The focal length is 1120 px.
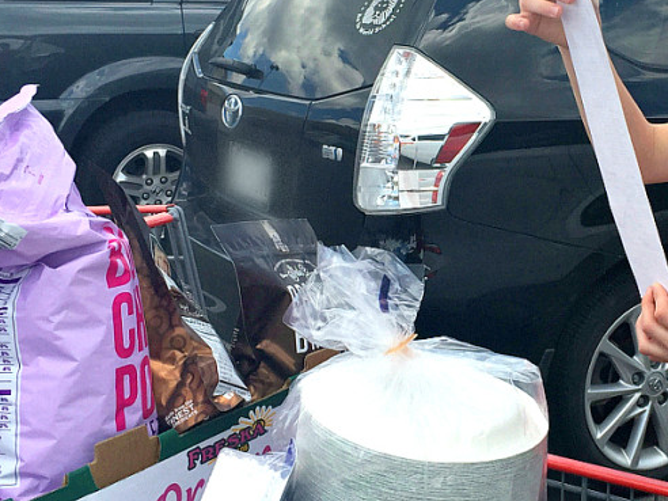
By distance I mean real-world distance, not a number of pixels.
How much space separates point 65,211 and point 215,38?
2512 millimetres

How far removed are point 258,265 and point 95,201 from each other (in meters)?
2.50

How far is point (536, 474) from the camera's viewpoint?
1.12 metres

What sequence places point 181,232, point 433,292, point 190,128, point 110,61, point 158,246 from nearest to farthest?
point 158,246 → point 181,232 → point 433,292 → point 190,128 → point 110,61

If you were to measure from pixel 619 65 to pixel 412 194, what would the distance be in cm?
80

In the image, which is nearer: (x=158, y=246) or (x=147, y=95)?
(x=158, y=246)

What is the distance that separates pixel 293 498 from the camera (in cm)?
117

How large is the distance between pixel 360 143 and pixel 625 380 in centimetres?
109

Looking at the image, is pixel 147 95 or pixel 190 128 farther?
pixel 147 95

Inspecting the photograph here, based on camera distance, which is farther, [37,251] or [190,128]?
[190,128]

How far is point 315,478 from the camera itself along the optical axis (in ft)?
3.72

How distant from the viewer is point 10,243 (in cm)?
137

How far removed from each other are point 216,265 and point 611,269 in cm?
154

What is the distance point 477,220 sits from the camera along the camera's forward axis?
9.85 ft

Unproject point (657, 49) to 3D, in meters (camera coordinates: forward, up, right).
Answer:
(3.29, 0.60, 0.97)

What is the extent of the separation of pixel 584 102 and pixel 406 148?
5.89ft

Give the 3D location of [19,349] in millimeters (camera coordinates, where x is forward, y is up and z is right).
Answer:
(1449, -122, -387)

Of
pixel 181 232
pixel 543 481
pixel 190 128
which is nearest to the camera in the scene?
pixel 543 481

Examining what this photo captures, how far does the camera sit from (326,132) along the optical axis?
10.3ft

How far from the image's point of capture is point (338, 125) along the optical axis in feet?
10.2

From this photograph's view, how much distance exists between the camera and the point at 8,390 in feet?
4.78

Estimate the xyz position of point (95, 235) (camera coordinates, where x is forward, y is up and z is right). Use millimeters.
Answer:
(1437, 19, -294)

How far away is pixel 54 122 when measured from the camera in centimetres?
593
